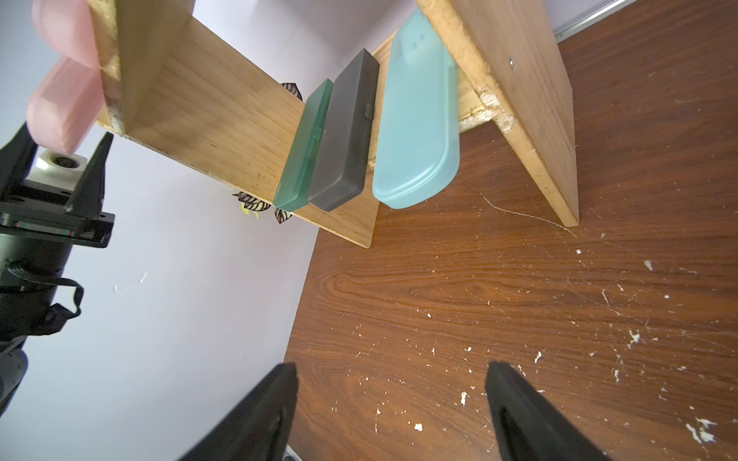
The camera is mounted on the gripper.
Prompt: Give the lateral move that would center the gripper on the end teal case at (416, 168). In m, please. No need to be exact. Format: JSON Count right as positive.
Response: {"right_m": 0.02}

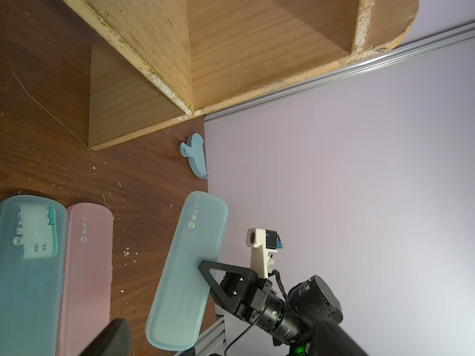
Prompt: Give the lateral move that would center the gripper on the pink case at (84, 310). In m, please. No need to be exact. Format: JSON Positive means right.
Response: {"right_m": -0.22}

